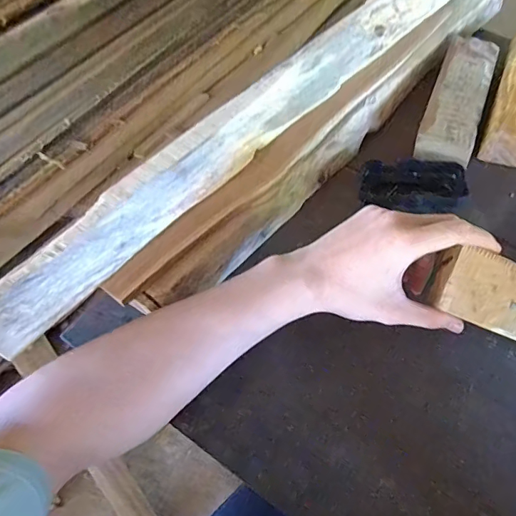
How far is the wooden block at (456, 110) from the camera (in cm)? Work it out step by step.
Opposite edges: (473, 37), (439, 161)
Real span ≈ 14.8 cm
Apparent span = √((473 − 439)² + (161 − 37)²) = 129 px
Focal length ≈ 440 px
Distance = focal length × real span / apparent span = 440 × 14.8 / 129 = 50.5 cm
